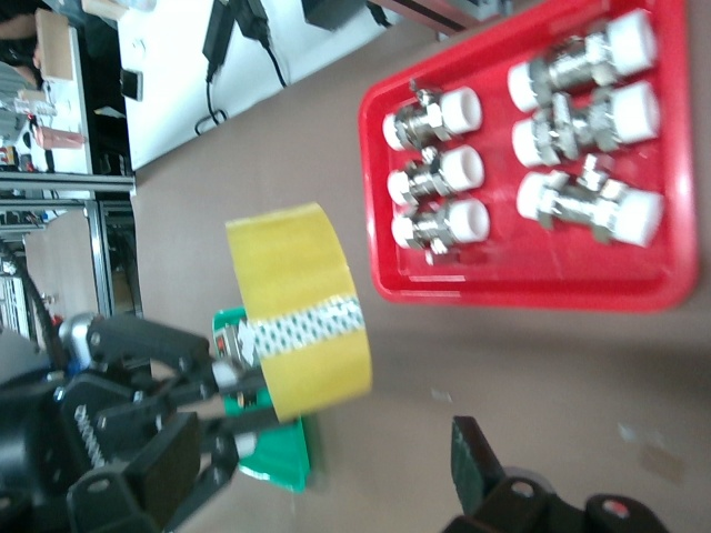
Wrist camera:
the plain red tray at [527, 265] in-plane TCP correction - right 17.8 cm, up 3.2 cm
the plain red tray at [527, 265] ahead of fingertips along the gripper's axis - 25.9 cm
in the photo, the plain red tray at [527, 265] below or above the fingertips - above
